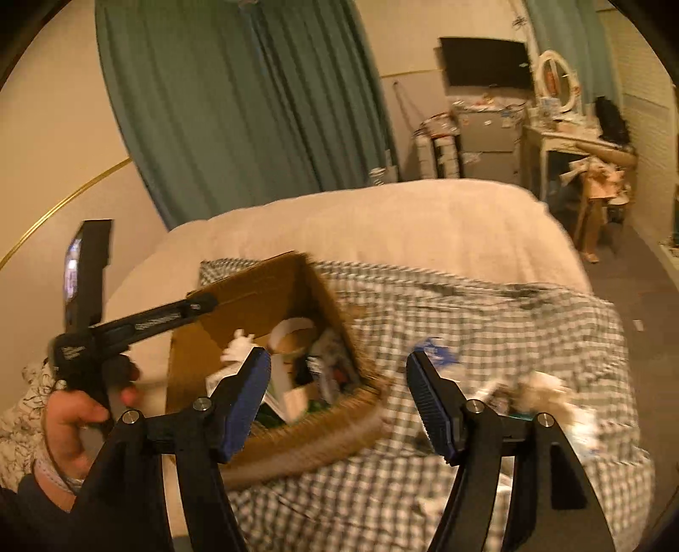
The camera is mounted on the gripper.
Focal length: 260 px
Which has the lower depth value, the open cardboard box near x=255, y=297 or the checked cloth near x=488, y=336?
A: the checked cloth
B: the open cardboard box
Answer:
A
Am I right that the white figurine near x=238, y=346 is closer to the camera than the blue label near x=437, y=355, or not?
A: No
B: Yes
Answer:
A
what depth is pixel x=386, y=114 at
A: 337.8 cm
B: 181.9 cm
Answer:
B
Of pixel x=321, y=480 and pixel x=436, y=401, which sits deeper in the scene?
A: pixel x=436, y=401
B: pixel x=321, y=480
Answer:
B
Order pixel x=386, y=490 and pixel x=281, y=316 by distance to the camera: which is closest?
A: pixel x=386, y=490
B: pixel x=281, y=316
Answer:
A
